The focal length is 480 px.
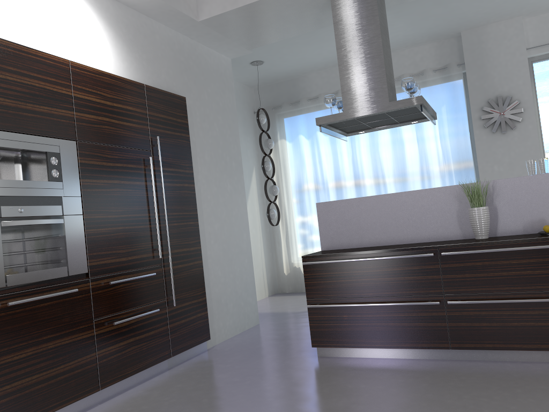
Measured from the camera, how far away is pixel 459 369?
330 centimetres

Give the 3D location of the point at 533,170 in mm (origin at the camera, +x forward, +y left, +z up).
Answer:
(3660, -1991, 274)

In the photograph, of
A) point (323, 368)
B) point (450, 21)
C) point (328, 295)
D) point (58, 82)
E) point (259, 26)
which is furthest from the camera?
point (450, 21)

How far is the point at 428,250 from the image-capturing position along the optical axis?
3535 millimetres

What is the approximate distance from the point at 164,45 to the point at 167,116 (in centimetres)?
75

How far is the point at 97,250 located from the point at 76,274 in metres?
0.25

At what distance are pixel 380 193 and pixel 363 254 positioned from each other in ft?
11.6

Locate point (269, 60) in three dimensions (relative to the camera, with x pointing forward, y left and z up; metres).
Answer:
(6.85, 0.07, 2.09)

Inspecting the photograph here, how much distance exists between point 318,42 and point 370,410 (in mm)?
4913

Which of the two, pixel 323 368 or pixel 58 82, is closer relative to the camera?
pixel 58 82

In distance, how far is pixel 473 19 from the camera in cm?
613

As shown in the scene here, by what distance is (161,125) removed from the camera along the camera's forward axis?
434cm

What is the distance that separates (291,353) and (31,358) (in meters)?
2.10

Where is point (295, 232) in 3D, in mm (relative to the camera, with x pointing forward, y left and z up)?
(7770, -337, -434)

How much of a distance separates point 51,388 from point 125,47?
2763 millimetres

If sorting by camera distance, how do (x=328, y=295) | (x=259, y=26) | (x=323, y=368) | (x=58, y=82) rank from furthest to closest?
(x=259, y=26)
(x=328, y=295)
(x=323, y=368)
(x=58, y=82)

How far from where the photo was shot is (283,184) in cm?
784

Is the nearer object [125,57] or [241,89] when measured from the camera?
[125,57]

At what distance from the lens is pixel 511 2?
576cm

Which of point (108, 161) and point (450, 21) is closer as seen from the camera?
point (108, 161)

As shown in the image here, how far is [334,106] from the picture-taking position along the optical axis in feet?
15.5

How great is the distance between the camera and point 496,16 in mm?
6146

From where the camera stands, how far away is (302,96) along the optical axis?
25.4ft
